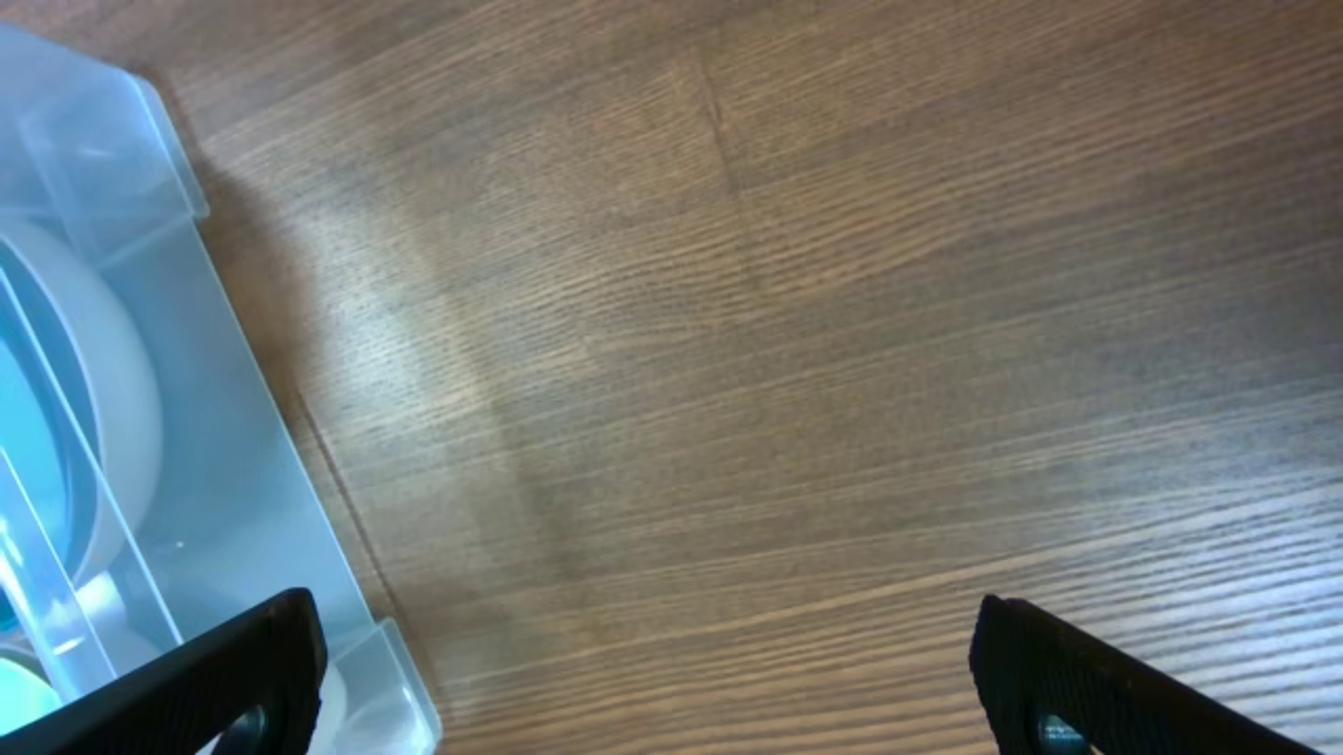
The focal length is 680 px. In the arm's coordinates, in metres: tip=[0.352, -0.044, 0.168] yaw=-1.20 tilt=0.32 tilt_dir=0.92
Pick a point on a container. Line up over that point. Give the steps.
Container: at (164, 525)
Going straight down, the gripper lands at: (745, 393)
Gap right in the picture ≈ -0.280 m
Gap up in the picture ≈ -0.075 m
Picture right, in the arm's axes = (cos(yaw), sin(yaw)) = (cos(-1.20), sin(-1.20)) = (0.362, -0.932)
Picture up, in the arm's axes = (-sin(yaw), cos(yaw)) = (0.932, 0.362)
Move = gap right × picture right + gap up × picture up = -0.280 × (0.362, -0.932) + (-0.075) × (0.932, 0.362) = (-0.171, 0.234) m
Goal = tip + move = (0.352, -0.044) + (-0.171, 0.234) = (0.181, 0.190) m
Distance to move = √((-0.171)² + 0.234²) = 0.290 m
Lined up to begin with (within 0.02 m)? 0.290 ≥ 0.02, so no
